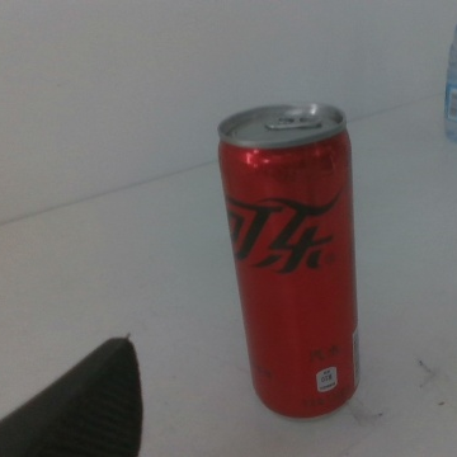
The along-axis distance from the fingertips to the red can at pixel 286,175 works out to 109 mm.
